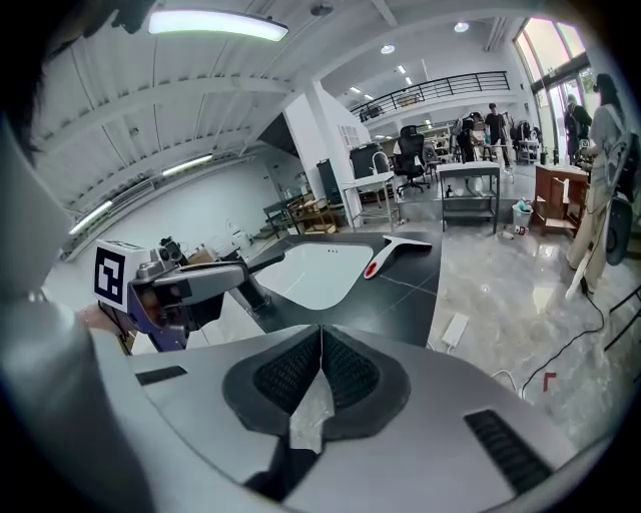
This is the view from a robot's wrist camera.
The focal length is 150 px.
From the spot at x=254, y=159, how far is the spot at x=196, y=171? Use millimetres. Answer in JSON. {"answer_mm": 1910}
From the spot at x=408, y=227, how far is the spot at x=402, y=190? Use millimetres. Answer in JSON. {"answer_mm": 1098}
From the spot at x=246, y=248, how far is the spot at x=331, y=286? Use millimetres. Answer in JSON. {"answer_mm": 4432}
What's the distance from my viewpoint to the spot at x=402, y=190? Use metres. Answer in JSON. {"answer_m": 2.643}
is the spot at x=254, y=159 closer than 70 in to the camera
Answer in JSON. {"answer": false}
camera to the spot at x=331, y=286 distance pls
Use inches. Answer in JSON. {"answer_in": 15.6}
